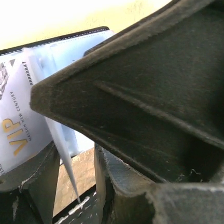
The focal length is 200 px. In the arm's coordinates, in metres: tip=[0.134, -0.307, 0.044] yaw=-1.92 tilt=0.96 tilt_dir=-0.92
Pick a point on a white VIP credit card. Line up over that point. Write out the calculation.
White VIP credit card: at (8, 123)
Where the gripper would land: (54, 136)
Gap right in the image ≈ -0.042 m
Gap up in the image ≈ 0.016 m
Image right, in the arm's axes = (cos(yaw), sin(yaw)) = (cos(-1.92), sin(-1.92)) = (-0.342, -0.940)
Image up, in the arm's axes = (-sin(yaw), cos(yaw)) = (0.940, -0.342)
Move = gap right × image right + gap up × image up = -0.042 × (-0.342, -0.940) + 0.016 × (0.940, -0.342) = (0.029, 0.034) m
Target = tip + move = (0.134, -0.307) + (0.029, 0.034) = (0.163, -0.273) m
Length of the move = √(0.029² + 0.034²) = 0.045 m
Lined up already (within 0.02 m)? 0.045 ≥ 0.02, so no
